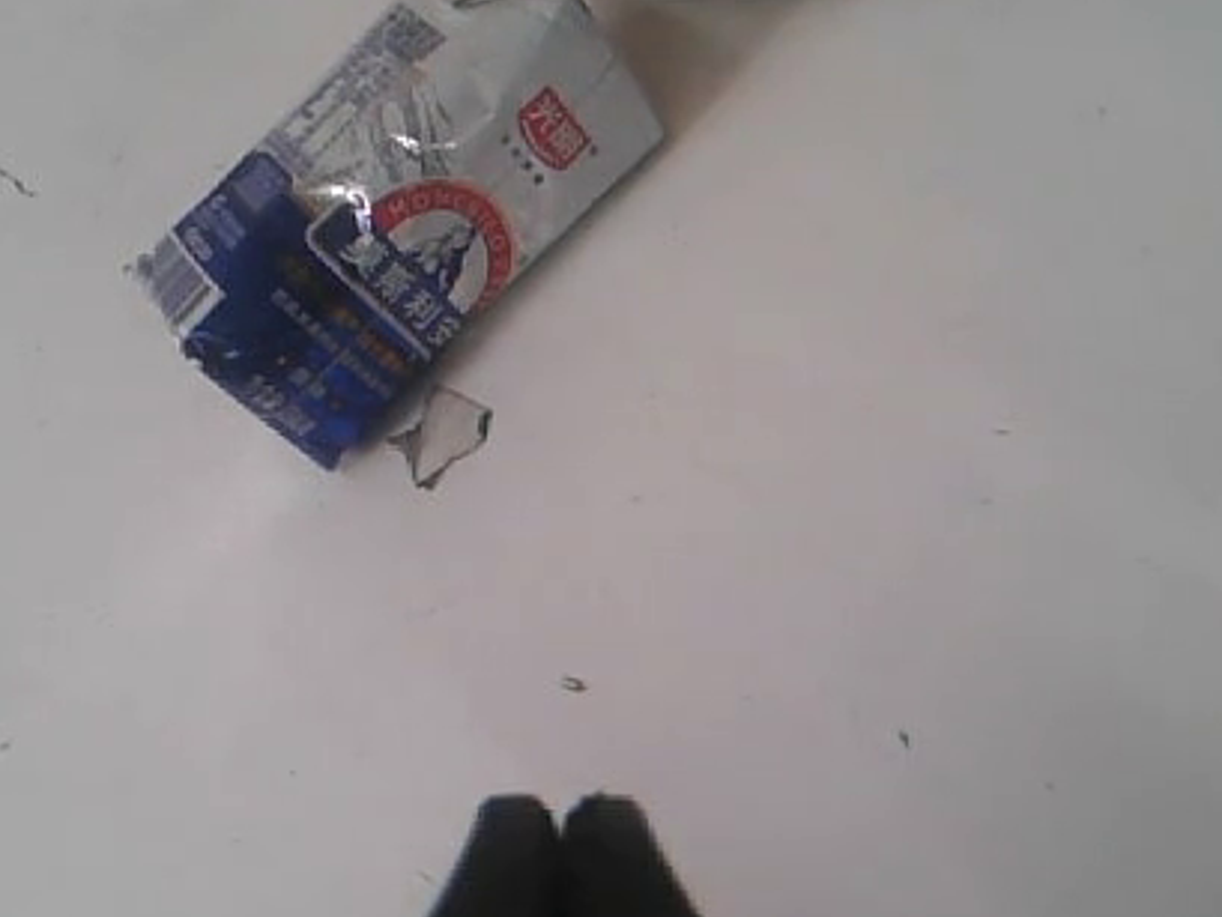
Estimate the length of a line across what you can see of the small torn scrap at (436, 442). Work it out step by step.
Real size ≈ 2.0 cm
Edges: (410, 472), (473, 400)
Size in pixels = √((473 − 410)² + (472 − 400)²) = 96 px
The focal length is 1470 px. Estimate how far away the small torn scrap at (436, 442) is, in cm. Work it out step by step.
Depth = focal length × real size ÷ size in pixels = 1470 × 2.0 ÷ 96 = 30.6 cm
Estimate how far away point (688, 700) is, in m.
0.241
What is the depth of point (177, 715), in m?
0.301
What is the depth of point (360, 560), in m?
0.295
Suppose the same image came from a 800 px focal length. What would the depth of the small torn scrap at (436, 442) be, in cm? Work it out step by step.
Depth = focal length × real size ÷ size in pixels = 800 × 2.0 ÷ 96 = 16.7 cm
